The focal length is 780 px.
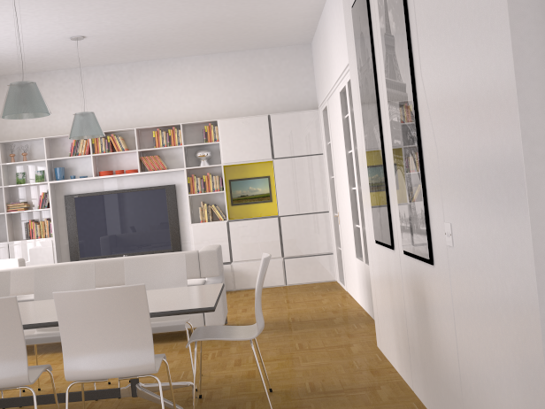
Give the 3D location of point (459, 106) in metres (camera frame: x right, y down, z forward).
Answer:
(0.75, -0.40, 3.21)

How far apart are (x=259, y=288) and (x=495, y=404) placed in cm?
192

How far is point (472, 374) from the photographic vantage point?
3.45m

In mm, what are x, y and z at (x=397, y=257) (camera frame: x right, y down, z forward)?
(795, 335, 5056)

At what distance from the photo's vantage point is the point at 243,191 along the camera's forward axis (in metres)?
11.6

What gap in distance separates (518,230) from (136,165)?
30.8ft

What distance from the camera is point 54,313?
15.4 feet

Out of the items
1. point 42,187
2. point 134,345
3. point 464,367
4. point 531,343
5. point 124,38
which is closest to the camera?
point 531,343

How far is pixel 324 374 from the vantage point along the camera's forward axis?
223 inches

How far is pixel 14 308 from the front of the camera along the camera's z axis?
3.94m

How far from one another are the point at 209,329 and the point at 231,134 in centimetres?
648

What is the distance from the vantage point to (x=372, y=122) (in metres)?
5.40

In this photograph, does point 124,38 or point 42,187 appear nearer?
point 124,38

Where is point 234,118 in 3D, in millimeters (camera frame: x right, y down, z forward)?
(-544, -1245, 11285)

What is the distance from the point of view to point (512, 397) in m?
2.91

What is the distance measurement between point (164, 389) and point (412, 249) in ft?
6.23

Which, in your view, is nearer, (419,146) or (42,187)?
(419,146)

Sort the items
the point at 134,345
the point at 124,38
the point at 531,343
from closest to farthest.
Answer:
the point at 531,343
the point at 134,345
the point at 124,38

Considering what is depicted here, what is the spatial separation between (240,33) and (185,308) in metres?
6.64

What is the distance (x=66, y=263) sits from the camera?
7464mm

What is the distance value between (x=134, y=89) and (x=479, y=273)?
9.14 metres

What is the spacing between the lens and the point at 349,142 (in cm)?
863

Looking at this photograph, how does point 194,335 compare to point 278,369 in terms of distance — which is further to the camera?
point 278,369
